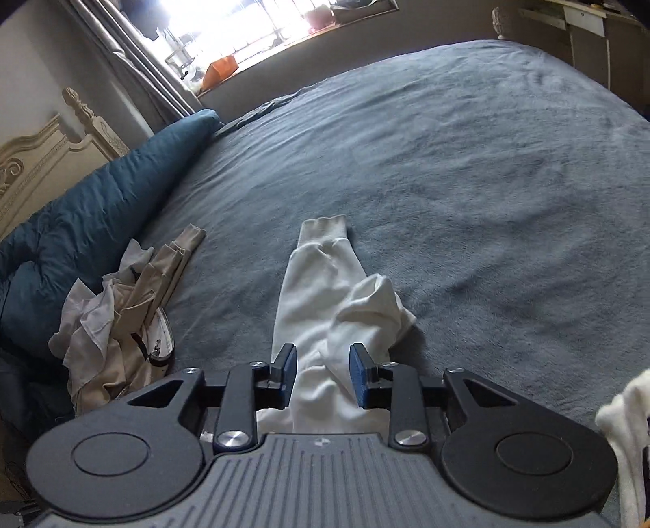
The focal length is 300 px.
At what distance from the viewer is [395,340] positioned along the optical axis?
32.4 cm

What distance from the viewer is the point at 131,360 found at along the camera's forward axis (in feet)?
1.634

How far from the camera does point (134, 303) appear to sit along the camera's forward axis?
599 millimetres

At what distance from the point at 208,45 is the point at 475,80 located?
7.255 feet

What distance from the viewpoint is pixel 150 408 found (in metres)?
0.062

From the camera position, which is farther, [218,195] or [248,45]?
[248,45]

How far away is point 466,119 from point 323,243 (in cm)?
40.0

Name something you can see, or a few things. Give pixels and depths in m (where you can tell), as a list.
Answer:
- cream headboard (41,150)
- teal duvet (102,211): 0.770 m

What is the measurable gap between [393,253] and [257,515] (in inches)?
15.43

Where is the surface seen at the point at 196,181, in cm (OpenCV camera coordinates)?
(-43.5, -33.8, 93.2)

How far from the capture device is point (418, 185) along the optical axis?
458 mm

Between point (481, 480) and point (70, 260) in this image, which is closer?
point (481, 480)

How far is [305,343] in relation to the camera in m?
0.373

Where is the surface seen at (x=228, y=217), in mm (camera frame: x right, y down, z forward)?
(-222, -148, 668)

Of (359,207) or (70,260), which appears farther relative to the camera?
(70,260)

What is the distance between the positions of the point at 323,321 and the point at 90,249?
0.792 meters

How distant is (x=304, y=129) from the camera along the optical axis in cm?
78.0

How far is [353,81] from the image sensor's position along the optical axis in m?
0.883
